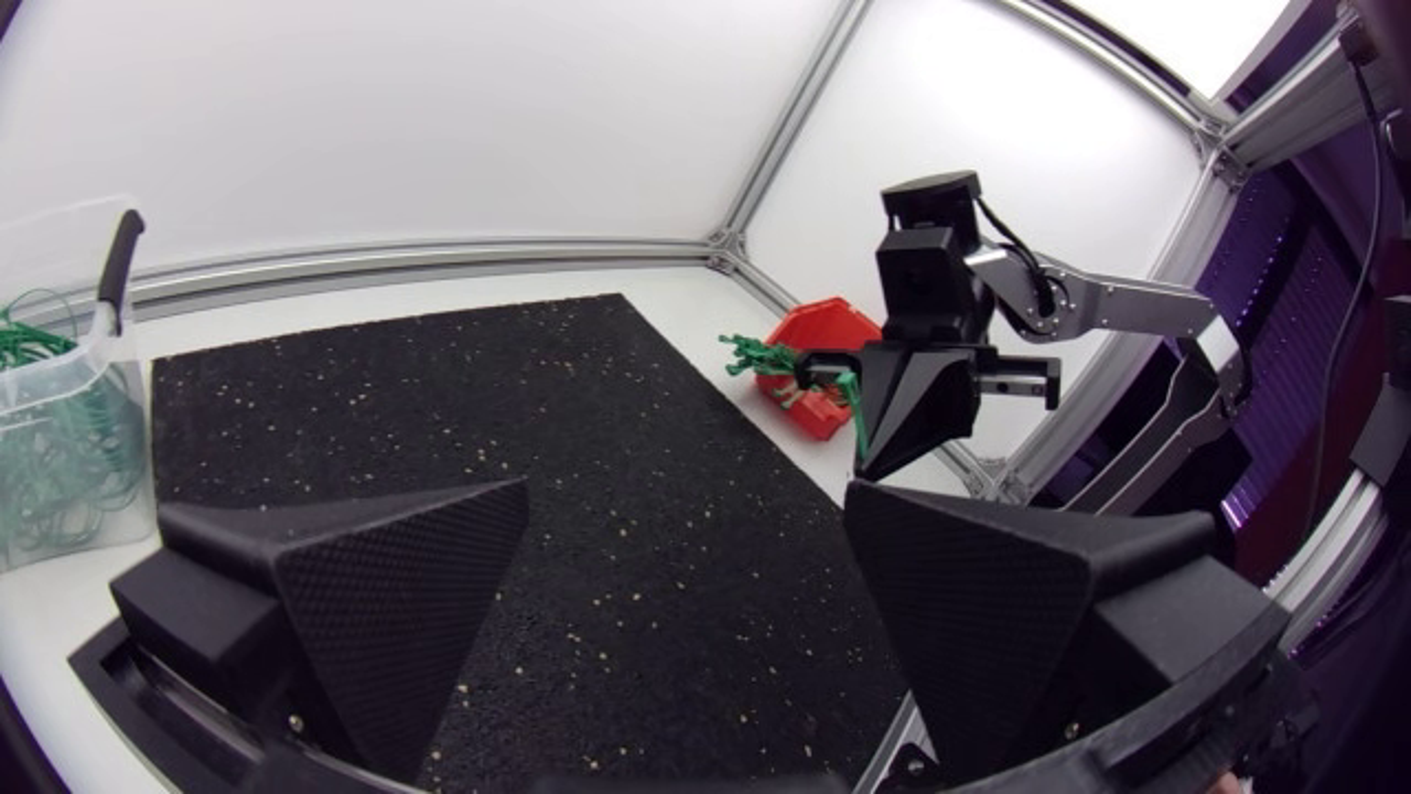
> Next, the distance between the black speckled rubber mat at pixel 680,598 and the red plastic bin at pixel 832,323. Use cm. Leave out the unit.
54.6
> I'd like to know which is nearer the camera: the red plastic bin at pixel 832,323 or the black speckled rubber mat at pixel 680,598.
black speckled rubber mat
